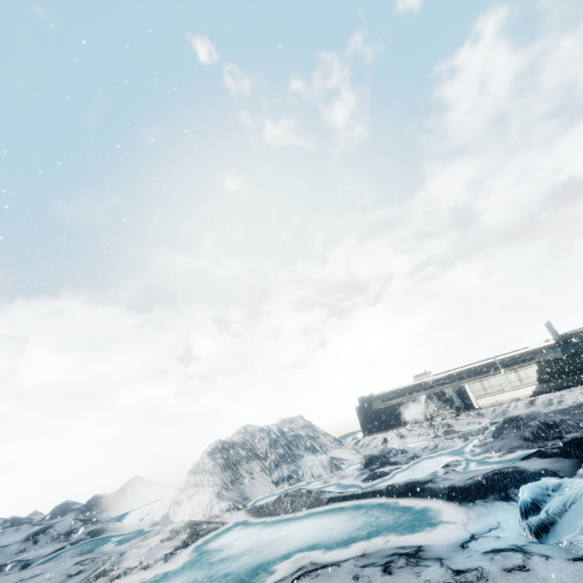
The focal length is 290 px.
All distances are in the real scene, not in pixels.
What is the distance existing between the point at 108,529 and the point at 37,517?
59.1 meters

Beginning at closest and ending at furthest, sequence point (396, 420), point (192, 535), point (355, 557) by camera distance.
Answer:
point (355, 557)
point (192, 535)
point (396, 420)

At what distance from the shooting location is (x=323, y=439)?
36.0m

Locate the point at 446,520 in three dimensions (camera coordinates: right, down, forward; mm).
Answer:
(5907, 8713, 11086)

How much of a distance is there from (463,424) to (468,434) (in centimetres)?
552

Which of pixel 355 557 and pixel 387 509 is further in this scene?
pixel 387 509

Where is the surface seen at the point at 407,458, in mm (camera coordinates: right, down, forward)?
(8784, 12643, 22047)

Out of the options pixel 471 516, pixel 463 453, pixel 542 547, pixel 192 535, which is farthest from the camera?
pixel 463 453

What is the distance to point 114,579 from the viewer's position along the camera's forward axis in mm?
14266

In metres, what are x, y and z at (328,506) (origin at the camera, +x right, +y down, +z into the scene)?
(2.10, 12.23, 16.62)

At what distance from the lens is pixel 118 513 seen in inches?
1496

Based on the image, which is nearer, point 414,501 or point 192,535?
point 414,501

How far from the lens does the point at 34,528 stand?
34.9 meters

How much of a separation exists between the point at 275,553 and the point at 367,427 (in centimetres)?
2848

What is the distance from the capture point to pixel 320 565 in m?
10.0

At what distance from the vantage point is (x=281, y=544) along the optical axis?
13836 mm

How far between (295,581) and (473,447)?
17.2 meters

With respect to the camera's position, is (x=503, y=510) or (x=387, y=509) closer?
(x=503, y=510)

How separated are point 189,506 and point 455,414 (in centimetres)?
2846

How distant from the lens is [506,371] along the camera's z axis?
1270 inches

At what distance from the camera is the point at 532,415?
1866cm

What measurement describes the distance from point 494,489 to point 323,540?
292 inches

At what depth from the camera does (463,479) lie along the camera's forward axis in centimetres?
1356
